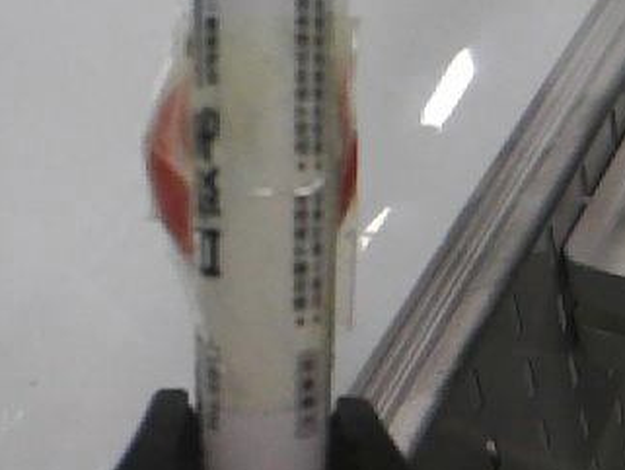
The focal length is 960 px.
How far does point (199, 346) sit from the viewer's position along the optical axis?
10.2 cm

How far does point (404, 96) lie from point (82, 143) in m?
0.09

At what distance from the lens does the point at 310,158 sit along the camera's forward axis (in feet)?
0.31

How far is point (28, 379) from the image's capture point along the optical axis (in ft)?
0.62

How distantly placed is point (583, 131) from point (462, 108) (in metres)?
0.04

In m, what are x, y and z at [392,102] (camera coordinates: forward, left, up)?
(0.248, -0.021, 0.034)

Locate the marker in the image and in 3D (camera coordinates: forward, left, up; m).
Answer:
[259,57], at (0.094, 0.005, 0.017)

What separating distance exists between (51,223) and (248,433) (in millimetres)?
115

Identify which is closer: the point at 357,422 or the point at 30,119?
the point at 357,422

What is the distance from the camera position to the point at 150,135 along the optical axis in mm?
109

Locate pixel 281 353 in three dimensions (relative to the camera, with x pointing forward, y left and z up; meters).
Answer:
(0.099, 0.003, -0.012)

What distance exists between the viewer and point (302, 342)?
3.92 inches

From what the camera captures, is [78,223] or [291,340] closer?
[291,340]

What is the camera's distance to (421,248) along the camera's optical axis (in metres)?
0.23

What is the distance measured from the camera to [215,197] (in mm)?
97

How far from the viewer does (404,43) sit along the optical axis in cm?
25.7

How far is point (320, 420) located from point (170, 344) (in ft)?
0.34

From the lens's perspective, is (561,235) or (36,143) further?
(561,235)
